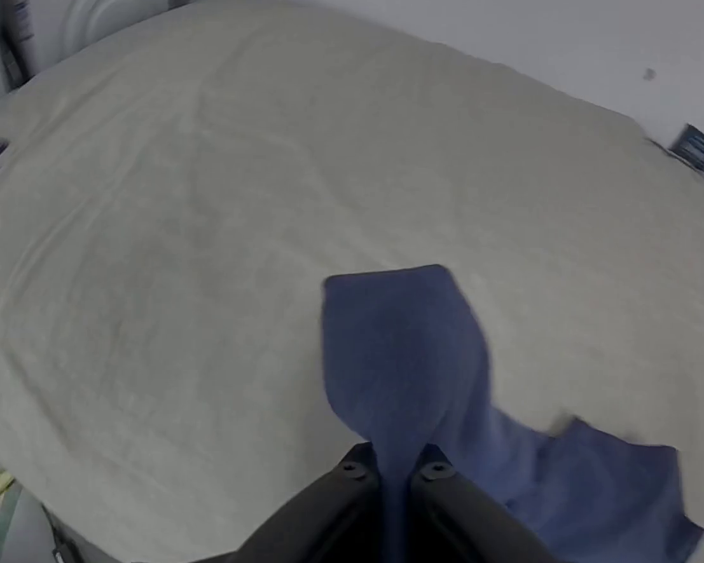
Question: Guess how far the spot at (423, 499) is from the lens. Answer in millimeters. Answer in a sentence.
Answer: Seen from the camera, the spot at (423, 499) lies at a depth of 74 mm.

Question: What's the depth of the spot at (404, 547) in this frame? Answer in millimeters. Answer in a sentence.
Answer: Along the camera's viewing axis, the spot at (404, 547) is 77 mm out.

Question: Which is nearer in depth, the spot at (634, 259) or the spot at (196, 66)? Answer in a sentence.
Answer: When the spot at (634, 259) and the spot at (196, 66) are compared by distance to the camera, the closer is the spot at (634, 259).

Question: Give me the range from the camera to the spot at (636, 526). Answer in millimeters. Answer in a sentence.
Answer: The distance between the lens and the spot at (636, 526) is 198 mm.

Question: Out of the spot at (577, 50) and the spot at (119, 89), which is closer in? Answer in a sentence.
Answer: Comparing the spot at (577, 50) and the spot at (119, 89), the smaller distance from the camera belongs to the spot at (119, 89).

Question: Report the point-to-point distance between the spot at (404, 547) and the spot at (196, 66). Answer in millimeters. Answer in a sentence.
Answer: As the crow flies, the spot at (404, 547) to the spot at (196, 66) is 729 mm.

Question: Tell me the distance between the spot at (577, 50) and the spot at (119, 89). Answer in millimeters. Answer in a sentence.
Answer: The distance separating the spot at (577, 50) and the spot at (119, 89) is roughly 1139 mm.

